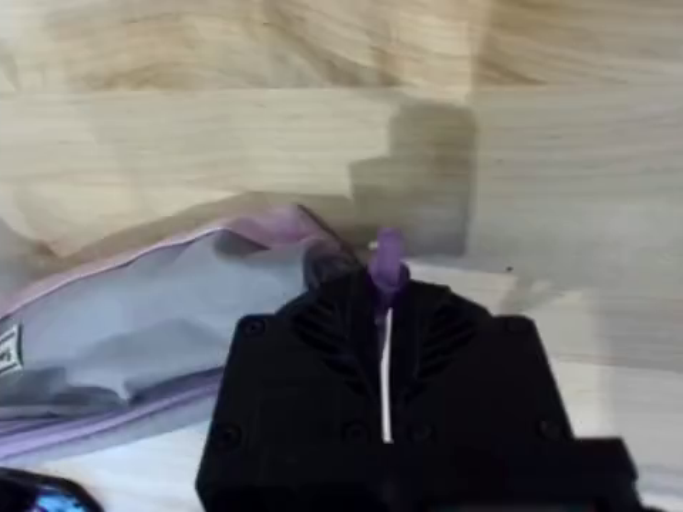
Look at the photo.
**Question:** camera to point (143, 182) distance pls
**Answer:** 9.4 inches.

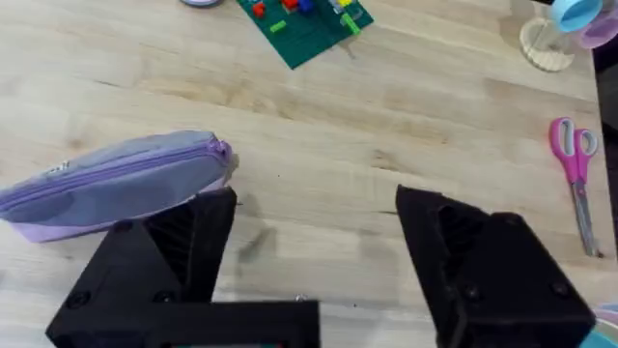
**Question:** camera to point (291, 176) distance pls
**Answer:** 17.9 inches.

